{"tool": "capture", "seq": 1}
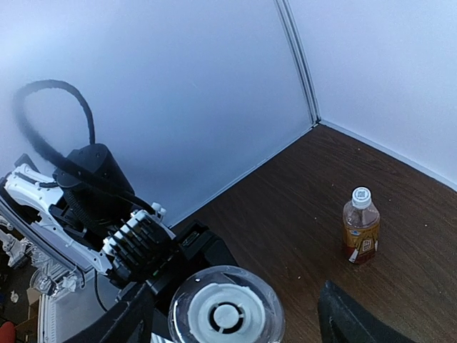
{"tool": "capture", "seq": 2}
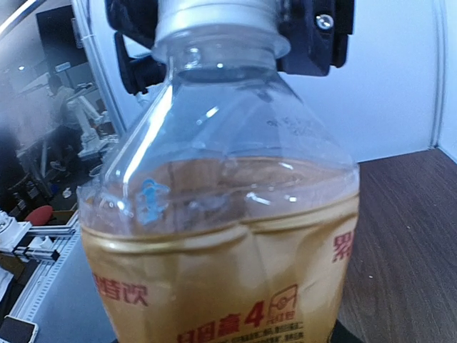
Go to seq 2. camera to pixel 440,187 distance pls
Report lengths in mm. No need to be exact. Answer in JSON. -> {"result_mm": 458}
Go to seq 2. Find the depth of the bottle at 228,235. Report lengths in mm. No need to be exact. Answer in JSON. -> {"result_mm": 51}
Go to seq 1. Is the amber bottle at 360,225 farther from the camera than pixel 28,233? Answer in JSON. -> {"result": false}
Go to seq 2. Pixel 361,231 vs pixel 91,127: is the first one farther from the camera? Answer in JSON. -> {"result": false}
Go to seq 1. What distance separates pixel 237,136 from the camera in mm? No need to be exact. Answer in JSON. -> {"result_mm": 745}
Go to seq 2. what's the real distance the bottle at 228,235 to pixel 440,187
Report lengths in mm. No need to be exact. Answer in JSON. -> {"result_mm": 670}
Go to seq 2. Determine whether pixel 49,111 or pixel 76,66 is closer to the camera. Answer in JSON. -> {"result": "pixel 76,66"}
